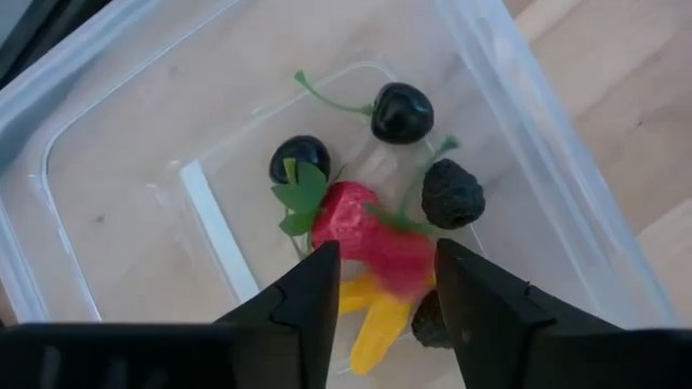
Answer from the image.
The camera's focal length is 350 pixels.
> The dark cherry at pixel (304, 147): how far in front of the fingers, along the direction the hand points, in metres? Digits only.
0.046
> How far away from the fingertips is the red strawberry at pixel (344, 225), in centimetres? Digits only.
3.1
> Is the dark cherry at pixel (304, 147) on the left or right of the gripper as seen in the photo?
left
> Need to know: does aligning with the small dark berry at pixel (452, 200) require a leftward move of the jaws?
No
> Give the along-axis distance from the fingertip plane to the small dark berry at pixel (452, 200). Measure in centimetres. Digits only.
2.5
